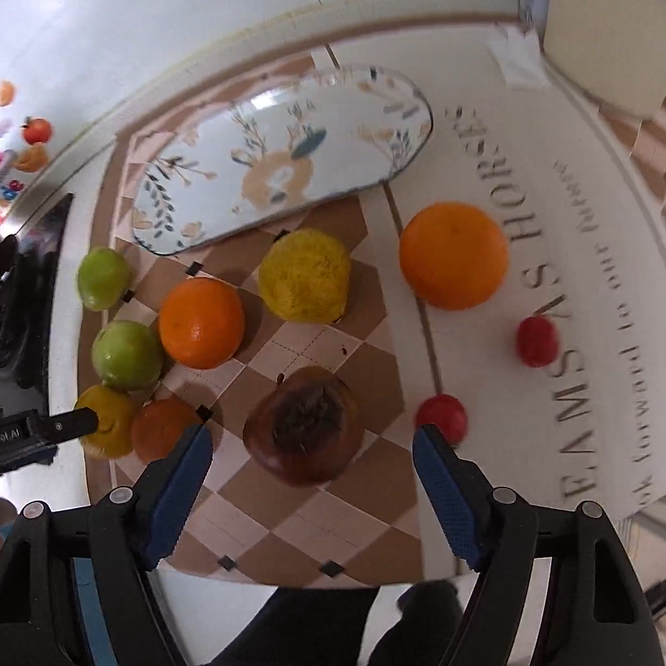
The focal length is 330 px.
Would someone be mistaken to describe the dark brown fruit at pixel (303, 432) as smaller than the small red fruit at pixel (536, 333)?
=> yes
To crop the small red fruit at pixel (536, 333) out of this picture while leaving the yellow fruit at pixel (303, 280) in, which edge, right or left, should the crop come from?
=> right
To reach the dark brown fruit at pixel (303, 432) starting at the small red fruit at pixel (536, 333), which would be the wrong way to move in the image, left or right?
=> right
